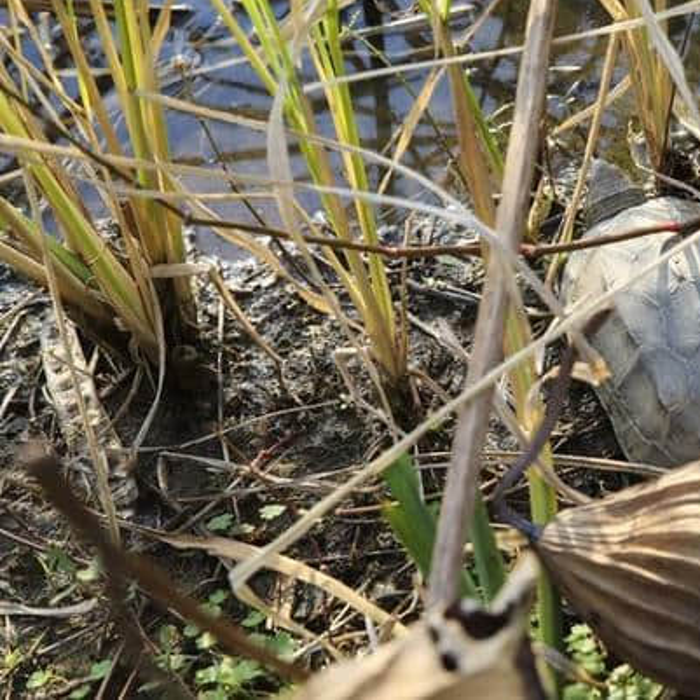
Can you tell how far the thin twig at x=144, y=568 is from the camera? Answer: 720 mm
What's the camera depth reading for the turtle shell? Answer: 1163 mm
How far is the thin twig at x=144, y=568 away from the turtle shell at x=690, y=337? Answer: 521 mm
